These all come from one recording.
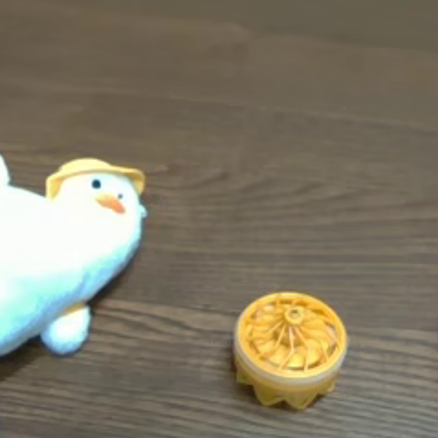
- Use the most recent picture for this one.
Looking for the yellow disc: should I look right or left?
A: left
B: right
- B
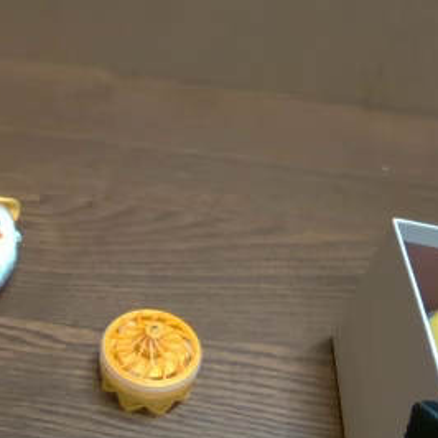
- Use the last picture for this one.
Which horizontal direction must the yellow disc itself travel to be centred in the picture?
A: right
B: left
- A
